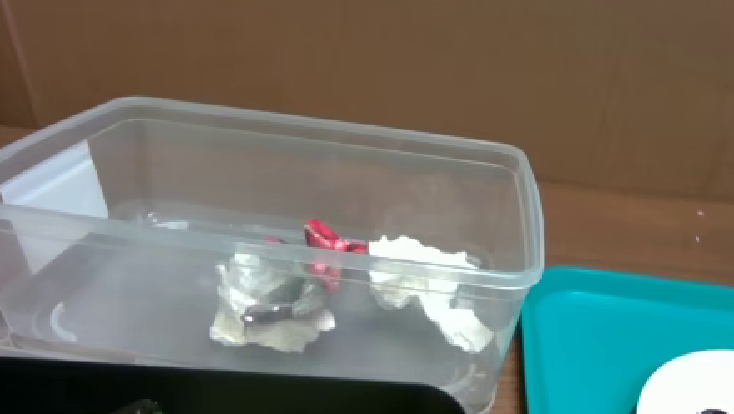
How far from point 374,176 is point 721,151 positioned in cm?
41.1

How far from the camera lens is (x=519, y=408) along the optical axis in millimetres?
308

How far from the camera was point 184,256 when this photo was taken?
27.9 centimetres

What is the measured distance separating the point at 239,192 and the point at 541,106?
328 millimetres

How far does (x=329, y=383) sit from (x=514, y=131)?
1.343ft

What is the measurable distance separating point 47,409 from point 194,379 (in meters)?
0.076

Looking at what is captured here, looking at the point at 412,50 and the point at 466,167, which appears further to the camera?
the point at 412,50

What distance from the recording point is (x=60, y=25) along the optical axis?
63.2 cm

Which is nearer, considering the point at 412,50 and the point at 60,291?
the point at 60,291

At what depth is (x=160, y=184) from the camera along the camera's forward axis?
1.523 ft

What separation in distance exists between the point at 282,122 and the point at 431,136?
0.368 ft

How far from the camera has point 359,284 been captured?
0.263 meters

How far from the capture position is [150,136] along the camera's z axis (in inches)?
17.49

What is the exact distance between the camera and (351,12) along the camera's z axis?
565 millimetres

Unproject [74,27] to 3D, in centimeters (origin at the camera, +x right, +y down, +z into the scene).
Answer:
(-31.1, -19.1, 63.0)

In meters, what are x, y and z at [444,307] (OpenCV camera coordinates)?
(0.038, 0.049, 0.261)

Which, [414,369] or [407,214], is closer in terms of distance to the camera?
[414,369]

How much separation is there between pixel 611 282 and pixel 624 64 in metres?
0.256

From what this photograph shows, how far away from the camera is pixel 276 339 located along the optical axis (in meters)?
0.290

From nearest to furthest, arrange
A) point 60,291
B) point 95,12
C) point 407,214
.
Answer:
1. point 60,291
2. point 407,214
3. point 95,12

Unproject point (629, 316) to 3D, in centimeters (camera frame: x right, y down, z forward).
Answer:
(19.9, 8.2, 38.6)

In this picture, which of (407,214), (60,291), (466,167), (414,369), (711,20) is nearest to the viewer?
(414,369)

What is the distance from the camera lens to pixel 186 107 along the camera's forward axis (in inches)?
17.08
